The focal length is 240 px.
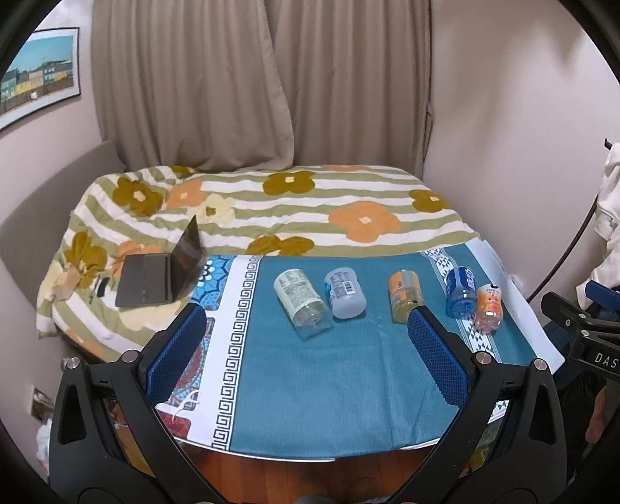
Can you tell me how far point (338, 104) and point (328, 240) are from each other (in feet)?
3.047

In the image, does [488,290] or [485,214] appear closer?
[488,290]

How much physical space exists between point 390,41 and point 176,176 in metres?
1.601

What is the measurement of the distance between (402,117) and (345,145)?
0.451m

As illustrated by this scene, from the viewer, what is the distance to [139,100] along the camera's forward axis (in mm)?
1017

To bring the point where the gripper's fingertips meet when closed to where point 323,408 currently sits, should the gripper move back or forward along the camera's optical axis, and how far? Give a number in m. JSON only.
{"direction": "forward", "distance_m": 0.147}

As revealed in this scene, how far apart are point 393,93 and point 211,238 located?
135.7 cm

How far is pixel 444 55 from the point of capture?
3.016 ft

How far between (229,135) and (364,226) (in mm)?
978

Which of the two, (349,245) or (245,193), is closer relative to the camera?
(349,245)

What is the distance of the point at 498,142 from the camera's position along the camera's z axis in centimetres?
75.7

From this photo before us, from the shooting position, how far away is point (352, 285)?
0.387 m

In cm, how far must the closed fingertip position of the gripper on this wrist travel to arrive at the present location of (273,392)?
26.0

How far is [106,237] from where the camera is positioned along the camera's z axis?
2.531ft

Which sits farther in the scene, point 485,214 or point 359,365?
point 485,214

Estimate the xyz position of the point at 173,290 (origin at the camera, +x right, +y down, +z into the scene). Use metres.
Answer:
(-0.450, 0.177, 0.695)

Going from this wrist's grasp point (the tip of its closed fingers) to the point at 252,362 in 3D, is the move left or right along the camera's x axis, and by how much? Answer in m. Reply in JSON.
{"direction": "left", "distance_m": 0.087}

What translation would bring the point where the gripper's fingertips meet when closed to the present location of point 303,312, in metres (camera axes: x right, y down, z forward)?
(-0.006, 0.081, 0.229)

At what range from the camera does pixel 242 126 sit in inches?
49.89

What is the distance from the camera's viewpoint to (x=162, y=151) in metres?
1.291

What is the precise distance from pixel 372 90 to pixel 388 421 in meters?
1.550

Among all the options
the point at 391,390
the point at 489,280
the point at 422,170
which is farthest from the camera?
the point at 422,170

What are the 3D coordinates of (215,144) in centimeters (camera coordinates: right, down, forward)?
(-57.7, -58.5, 133.5)

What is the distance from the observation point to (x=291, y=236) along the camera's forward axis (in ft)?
2.939

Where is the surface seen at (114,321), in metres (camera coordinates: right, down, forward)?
(-0.631, 0.276, 0.555)

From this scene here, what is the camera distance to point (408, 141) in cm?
143.5

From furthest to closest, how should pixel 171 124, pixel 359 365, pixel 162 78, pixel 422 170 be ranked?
pixel 422 170 → pixel 171 124 → pixel 162 78 → pixel 359 365
